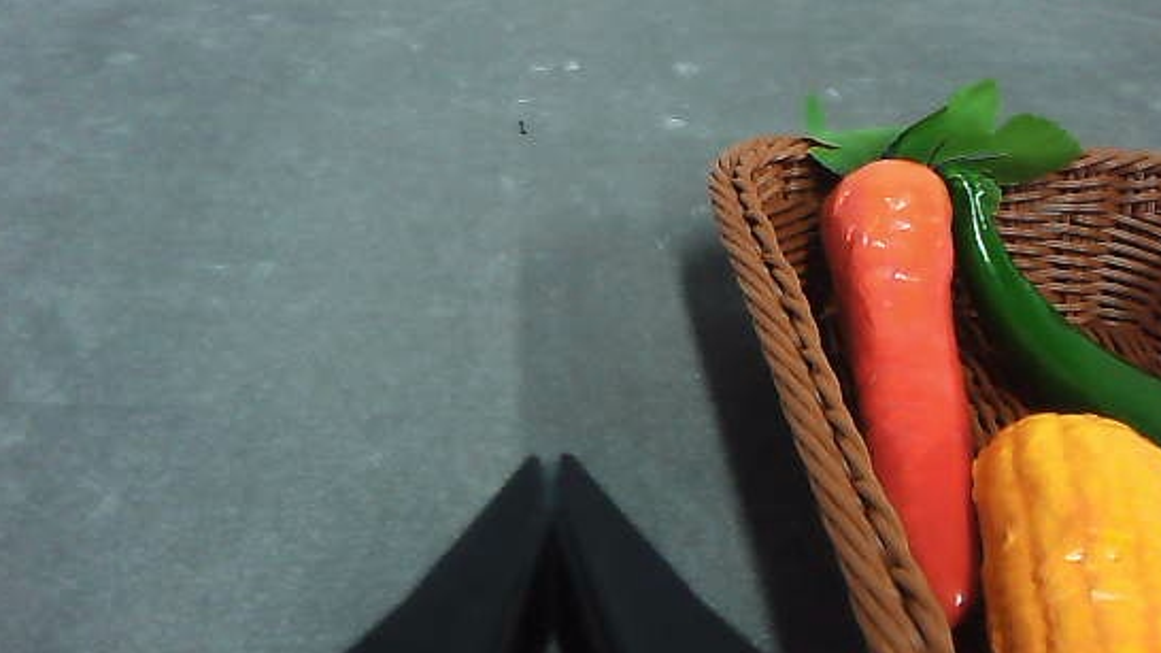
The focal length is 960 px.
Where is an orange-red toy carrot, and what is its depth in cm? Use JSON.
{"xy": [887, 215], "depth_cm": 29.4}
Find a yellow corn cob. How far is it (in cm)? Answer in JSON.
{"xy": [1100, 562], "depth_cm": 19.7}
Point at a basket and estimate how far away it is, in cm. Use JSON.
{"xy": [1111, 232], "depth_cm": 34.7}
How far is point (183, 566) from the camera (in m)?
0.255
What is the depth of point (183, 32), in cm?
56.1
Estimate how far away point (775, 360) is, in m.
0.242
